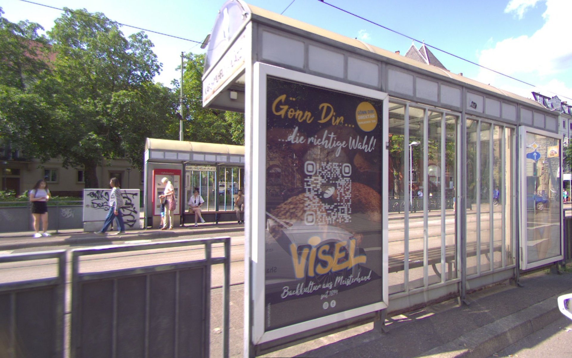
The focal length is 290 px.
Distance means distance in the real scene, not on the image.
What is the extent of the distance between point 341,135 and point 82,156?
971 inches

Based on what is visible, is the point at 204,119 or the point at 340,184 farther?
the point at 204,119

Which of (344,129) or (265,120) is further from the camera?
(344,129)

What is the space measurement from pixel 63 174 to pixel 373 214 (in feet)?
132

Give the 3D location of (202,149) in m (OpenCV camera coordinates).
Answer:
(-2.97, -1.03, 10.11)

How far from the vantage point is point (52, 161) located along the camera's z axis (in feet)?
107

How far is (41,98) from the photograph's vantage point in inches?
682

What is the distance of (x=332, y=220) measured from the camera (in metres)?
2.42

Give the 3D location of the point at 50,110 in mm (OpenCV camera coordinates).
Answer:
(-13937, -3974, 17216)

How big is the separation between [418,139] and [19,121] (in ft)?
75.0

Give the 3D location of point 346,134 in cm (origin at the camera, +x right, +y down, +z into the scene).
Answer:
(50, -38, 249)

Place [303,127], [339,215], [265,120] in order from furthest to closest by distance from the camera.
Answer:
[339,215], [303,127], [265,120]

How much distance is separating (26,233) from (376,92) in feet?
33.5

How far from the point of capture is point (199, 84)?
3018 mm

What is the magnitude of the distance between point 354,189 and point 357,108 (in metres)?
0.68

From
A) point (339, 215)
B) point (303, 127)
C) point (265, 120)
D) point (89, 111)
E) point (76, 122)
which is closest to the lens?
point (265, 120)

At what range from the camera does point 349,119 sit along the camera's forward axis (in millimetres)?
2518

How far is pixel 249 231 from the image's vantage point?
9330 mm

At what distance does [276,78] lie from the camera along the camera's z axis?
2.10 m

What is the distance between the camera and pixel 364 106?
8.53 feet

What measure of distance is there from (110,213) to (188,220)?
423 cm

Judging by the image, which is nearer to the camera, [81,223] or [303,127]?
[303,127]

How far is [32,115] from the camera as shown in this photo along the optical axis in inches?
701
